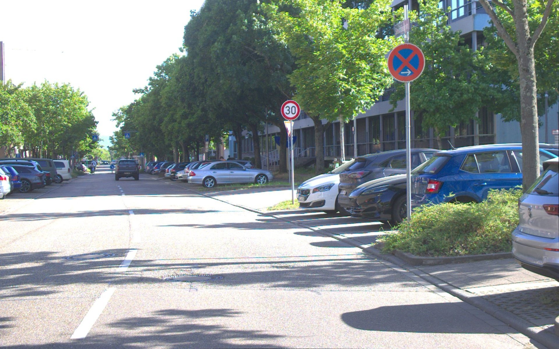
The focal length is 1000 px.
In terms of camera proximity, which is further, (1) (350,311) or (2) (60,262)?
(2) (60,262)

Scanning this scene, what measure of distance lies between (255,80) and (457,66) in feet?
31.8

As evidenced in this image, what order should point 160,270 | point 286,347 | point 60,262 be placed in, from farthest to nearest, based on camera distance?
point 60,262 > point 160,270 > point 286,347

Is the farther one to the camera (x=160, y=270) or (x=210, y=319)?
(x=160, y=270)

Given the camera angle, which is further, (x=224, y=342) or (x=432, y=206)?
(x=432, y=206)

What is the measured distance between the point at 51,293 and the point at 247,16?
38416 mm

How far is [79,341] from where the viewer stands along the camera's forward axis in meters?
8.15

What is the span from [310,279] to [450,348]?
4450 mm

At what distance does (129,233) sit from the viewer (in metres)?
19.7

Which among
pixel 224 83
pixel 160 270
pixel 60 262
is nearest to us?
pixel 160 270

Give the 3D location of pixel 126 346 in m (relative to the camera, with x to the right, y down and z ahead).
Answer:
(-1.21, 1.40, 8.03)

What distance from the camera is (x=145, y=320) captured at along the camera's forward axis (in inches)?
366

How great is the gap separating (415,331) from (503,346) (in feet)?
2.81

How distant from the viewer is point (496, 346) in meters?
8.09

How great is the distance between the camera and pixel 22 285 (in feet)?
39.5

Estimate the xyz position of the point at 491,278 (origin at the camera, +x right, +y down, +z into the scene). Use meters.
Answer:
(2.56, 1.27, 11.94)

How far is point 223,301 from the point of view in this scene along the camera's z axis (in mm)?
10468

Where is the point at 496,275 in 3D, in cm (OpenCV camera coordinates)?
(263, 125, 1198)

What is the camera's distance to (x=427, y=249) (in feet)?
45.7

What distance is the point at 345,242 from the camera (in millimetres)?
17900

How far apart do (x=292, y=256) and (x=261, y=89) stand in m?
43.4

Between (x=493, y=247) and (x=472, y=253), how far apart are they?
315 mm

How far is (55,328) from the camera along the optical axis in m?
8.81
